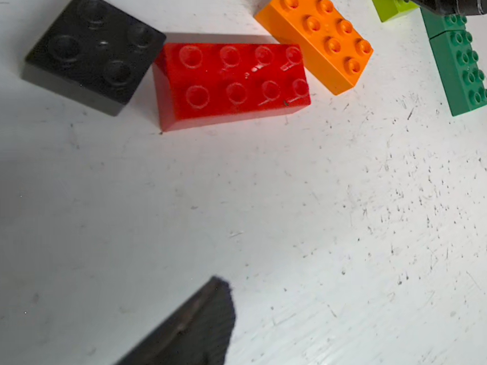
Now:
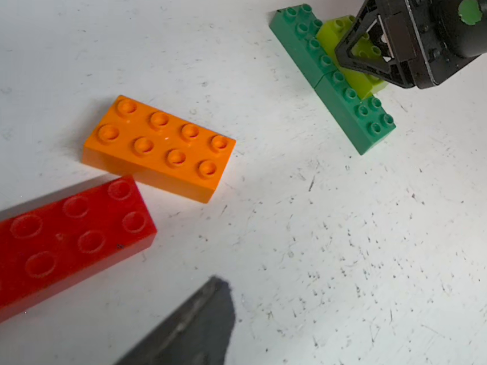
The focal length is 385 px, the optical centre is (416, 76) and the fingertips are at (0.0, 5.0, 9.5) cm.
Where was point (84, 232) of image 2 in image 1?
[267, 80]
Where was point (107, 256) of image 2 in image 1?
[277, 108]
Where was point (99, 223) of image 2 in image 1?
[277, 77]
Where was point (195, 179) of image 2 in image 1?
[342, 70]
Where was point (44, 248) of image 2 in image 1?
[239, 81]
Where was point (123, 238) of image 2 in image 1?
[290, 98]
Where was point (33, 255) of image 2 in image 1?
[232, 83]
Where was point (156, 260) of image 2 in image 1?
[294, 127]
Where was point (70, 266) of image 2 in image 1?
[254, 104]
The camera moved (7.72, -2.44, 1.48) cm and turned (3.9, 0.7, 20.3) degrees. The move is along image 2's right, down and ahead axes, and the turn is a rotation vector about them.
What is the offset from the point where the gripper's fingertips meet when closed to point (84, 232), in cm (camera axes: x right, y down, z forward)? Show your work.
Same point in image 1: (267, 80)
Lens distortion: small
Without the rotation = (267, 80) rotated by (-3.9, -0.7, -20.3) degrees = (276, 159)
Parallax in x = 276 - 84 = 192 px
Pixels from centre = 276 - 416 = -140 px
Depth = (focal length * move right - pixels from centre * move ahead) / parallax = (385 * 7.72 - (-140) * 1.48) / 192 = (2972.2 - (-207.2)) / 192 = 3179.4 / 192 = 16.6 cm
Right of the camera ~ -14.4 cm
Down from the camera ~ 6.3 cm
Offset = (right, down, depth) - fingertips = (-14.4, 6.3, 16.6) - (0.0, 5.0, 9.5) = (-14.4, 1.3, 7.1) cm
Between the fingers? no
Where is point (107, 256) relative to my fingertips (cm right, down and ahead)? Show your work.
Same point in image 1: (277, 108)
Lens distortion: small
Without the rotation = (277, 108) rotated by (-3.9, -0.7, -20.3) degrees = (295, 182)
Parallax in x = 295 - 107 = 188 px
Pixels from centre = 295 - 416 = -121 px
Depth = (focal length * move right - pixels from centre * move ahead) / parallax = (385 * 7.72 - (-121) * 1.48) / 188 = (2972.2 - (-179.08)) / 188 = 3151.28 / 188 = 16.8 cm
Right of the camera ~ -13.5 cm
Down from the camera ~ 7.4 cm
Offset = (right, down, depth) - fingertips = (-13.5, 7.4, 16.8) - (0.0, 5.0, 9.5) = (-13.5, 2.4, 7.3) cm
Between the fingers? no
